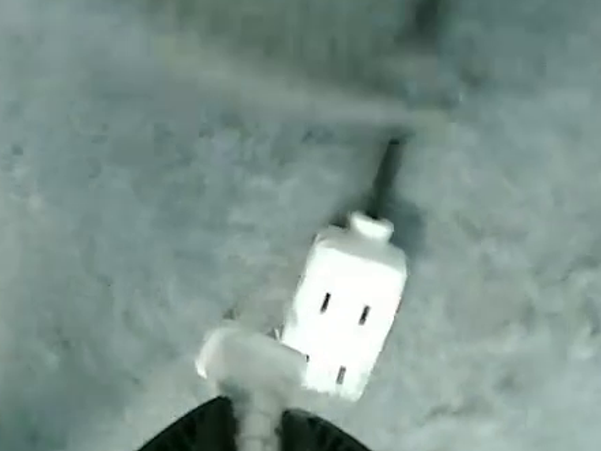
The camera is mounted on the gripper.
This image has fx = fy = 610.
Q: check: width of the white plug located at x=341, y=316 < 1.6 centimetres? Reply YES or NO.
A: NO.
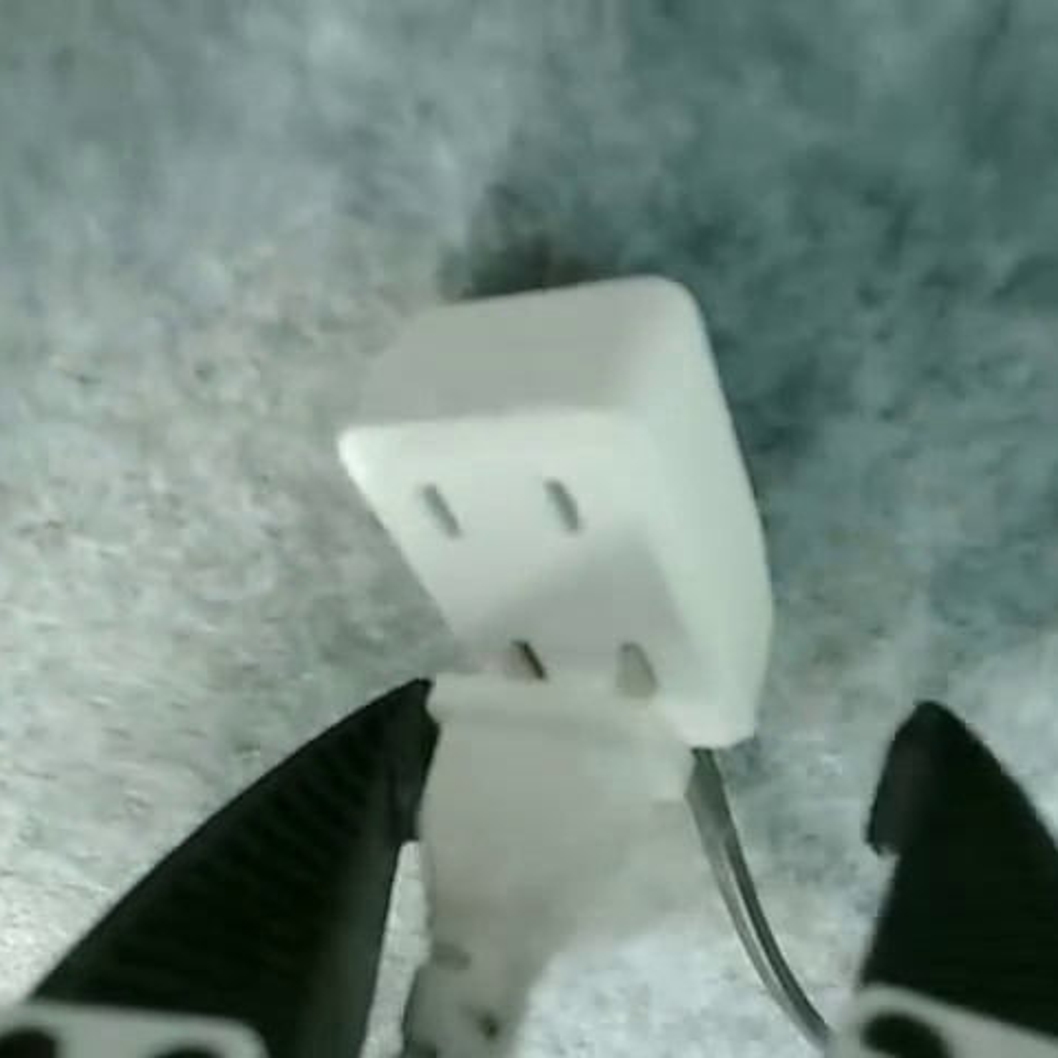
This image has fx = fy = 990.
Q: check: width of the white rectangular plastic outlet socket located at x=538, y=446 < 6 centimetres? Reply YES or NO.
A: YES.
